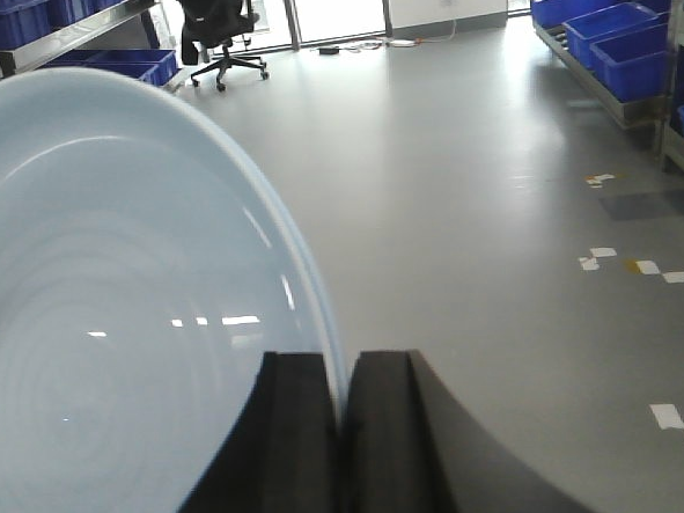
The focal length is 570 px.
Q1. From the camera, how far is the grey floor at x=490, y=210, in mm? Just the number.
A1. 2178

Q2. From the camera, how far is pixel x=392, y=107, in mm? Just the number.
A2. 3418

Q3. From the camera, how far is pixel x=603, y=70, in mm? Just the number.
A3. 2444

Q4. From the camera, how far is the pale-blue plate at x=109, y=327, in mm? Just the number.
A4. 258

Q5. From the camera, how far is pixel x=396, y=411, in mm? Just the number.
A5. 97

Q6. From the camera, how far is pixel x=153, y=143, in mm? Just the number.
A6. 172

